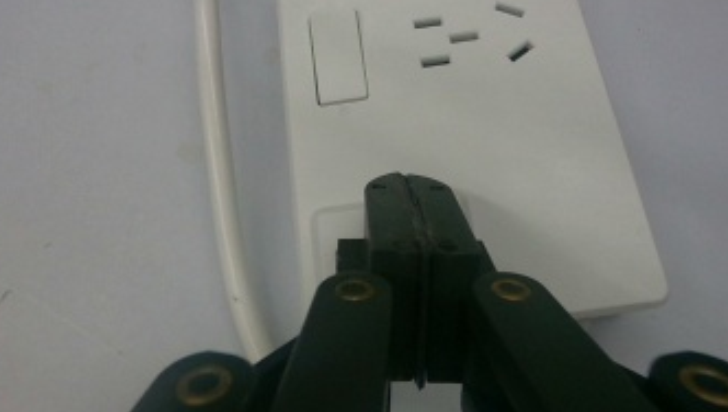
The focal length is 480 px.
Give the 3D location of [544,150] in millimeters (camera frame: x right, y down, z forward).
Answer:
(46, -14, 120)

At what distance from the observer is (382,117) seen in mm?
125

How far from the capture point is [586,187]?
0.383 ft

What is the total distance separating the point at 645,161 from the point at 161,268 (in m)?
0.150

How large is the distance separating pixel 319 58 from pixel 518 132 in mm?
57

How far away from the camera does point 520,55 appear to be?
5.02 inches

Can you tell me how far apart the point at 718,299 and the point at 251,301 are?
0.129 m

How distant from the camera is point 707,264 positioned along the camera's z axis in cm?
13.5

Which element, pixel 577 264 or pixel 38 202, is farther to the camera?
pixel 38 202

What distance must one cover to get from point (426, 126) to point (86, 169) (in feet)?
0.364

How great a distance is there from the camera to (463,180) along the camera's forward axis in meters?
0.119

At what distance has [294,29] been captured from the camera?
13.4 centimetres

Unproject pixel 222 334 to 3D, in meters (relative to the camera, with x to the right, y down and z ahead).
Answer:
(-0.040, 0.037, 0.137)

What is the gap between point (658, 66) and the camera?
152mm

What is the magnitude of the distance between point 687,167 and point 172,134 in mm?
161

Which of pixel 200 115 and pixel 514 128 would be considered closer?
pixel 514 128

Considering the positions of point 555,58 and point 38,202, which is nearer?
point 555,58

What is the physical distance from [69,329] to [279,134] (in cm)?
8.5

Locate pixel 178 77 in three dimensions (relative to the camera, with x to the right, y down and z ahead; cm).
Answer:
(-6.4, -4.4, 16.1)

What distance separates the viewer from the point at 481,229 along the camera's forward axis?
0.381ft

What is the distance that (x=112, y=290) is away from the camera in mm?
142
